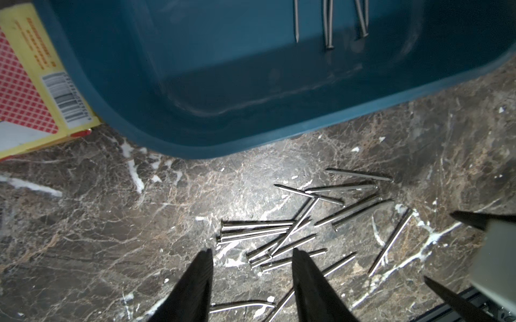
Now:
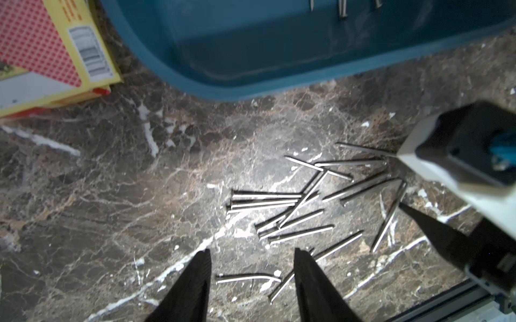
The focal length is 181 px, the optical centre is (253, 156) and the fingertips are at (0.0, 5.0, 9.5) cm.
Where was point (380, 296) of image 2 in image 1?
[375, 314]
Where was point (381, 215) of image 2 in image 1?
[374, 236]
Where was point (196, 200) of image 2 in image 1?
[184, 233]
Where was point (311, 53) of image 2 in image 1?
[299, 84]
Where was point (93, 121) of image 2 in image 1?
[74, 162]
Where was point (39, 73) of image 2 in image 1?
[12, 121]
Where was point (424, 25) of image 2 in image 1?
[412, 52]
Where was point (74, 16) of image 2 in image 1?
[47, 64]
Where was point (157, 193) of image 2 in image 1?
[144, 229]
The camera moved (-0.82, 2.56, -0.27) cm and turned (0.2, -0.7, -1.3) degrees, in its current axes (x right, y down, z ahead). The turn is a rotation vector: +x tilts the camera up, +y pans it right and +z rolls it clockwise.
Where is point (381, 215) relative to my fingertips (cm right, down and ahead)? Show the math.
Same point in image 1: (374, 236)
Lens distortion: small
Without the rotation = (374, 236) rotated by (-0.2, 0.7, 1.3) degrees = (376, 240)
Disparity in y = 240 - 215 = 25 px
Pixels from centre = 240 - 156 = 84 px
Depth = (focal length * move down - pixels from centre * move ahead) / disparity = (181 * 2.56 - 84 * (-0.27)) / 25 = (463.36 - (-22.68)) / 25 = 486.04 / 25 = 19.4 cm
Right of the camera ~ 13.7 cm
Down from the camera ~ 5.9 cm
Offset = (right, down, depth) - fingertips = (13.7, 5.9, 19.4) - (0.0, 5.0, 9.5) = (13.7, 0.9, 9.9) cm
Between the fingers? no
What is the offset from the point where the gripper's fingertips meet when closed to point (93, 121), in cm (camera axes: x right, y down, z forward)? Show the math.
Same point in image 1: (74, 162)
Lens distortion: small, but non-square pixels can throw off triangulation
Estimated depth ~ 13.6 cm
Right of the camera ~ -12.0 cm
Down from the camera ~ -2.4 cm
Offset = (right, down, depth) - fingertips = (-12.0, -2.4, 13.6) - (0.0, 5.0, 9.5) = (-12.0, -7.4, 4.1) cm
Between the fingers? no
